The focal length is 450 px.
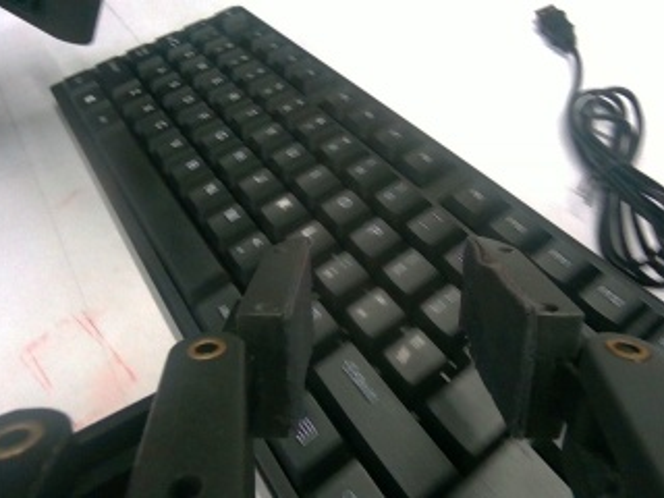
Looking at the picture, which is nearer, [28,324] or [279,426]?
[279,426]

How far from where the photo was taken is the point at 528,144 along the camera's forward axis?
0.217 meters

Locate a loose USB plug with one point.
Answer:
(550, 19)

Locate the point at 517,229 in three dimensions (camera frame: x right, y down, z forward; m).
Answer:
(0.065, -0.007, 0.156)

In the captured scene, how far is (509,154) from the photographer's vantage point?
0.700 feet

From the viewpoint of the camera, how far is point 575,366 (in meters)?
0.069

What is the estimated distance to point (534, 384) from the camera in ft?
0.235

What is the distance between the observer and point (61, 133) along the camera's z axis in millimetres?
256

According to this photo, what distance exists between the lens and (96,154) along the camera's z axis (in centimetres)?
22.0

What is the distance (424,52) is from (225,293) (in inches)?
7.97

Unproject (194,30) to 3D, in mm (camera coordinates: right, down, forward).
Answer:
(-84, -133, 276)

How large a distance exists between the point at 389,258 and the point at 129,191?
0.384 feet

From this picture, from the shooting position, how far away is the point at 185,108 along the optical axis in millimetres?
226

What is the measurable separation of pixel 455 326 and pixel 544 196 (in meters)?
0.094

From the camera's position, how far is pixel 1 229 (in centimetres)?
21.4

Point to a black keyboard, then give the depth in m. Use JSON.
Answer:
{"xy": [252, 133], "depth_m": 0.209}

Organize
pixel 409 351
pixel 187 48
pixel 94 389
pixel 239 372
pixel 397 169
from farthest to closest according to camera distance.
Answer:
pixel 187 48
pixel 397 169
pixel 94 389
pixel 409 351
pixel 239 372

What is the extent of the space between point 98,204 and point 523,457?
0.206 metres

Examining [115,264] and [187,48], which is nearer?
[115,264]
